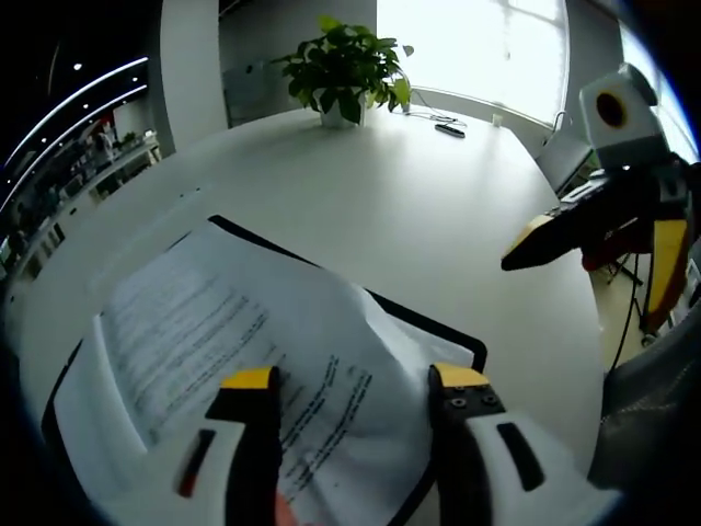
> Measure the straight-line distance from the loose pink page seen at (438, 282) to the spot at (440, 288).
Not in view
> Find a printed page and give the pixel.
(220, 330)
